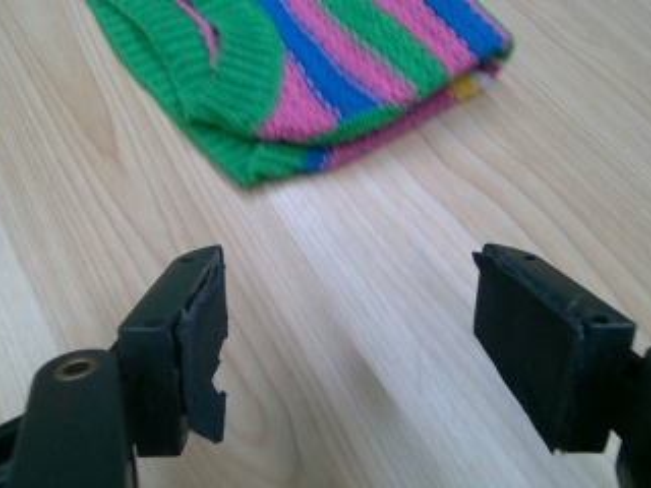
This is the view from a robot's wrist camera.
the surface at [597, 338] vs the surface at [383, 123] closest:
the surface at [597, 338]
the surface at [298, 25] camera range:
18.2 centimeters
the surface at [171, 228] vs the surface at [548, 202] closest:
the surface at [171, 228]
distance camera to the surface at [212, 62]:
17.1 centimeters
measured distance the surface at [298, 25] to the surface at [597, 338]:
16.5 centimeters
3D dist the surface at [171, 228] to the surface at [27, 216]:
4.5 centimeters
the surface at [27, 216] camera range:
13.9 centimeters
